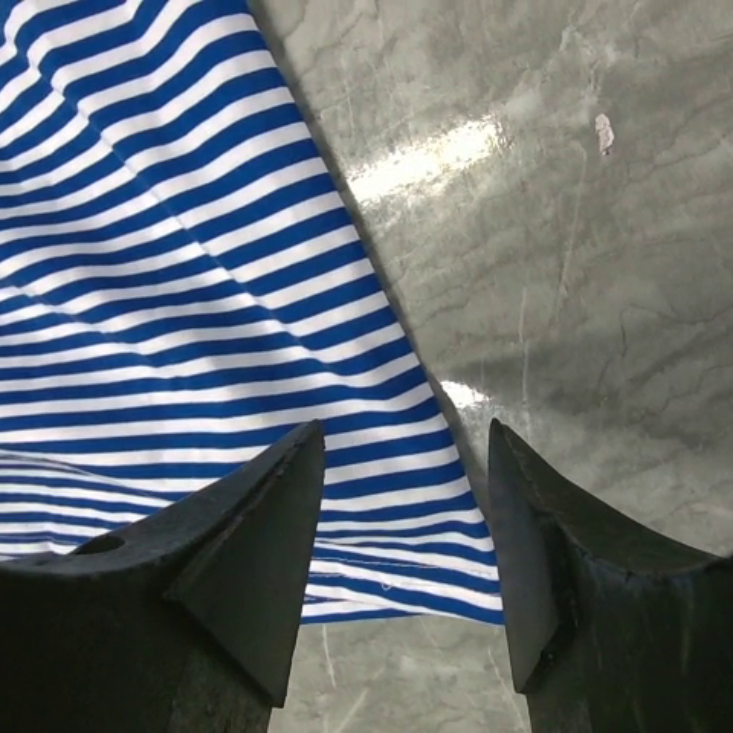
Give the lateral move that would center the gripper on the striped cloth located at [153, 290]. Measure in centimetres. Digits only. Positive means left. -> 8.4
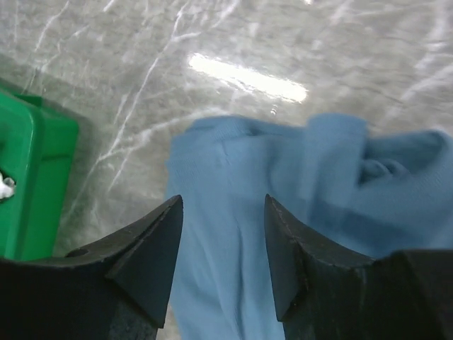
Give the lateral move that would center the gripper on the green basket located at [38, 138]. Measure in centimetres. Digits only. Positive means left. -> 17.0
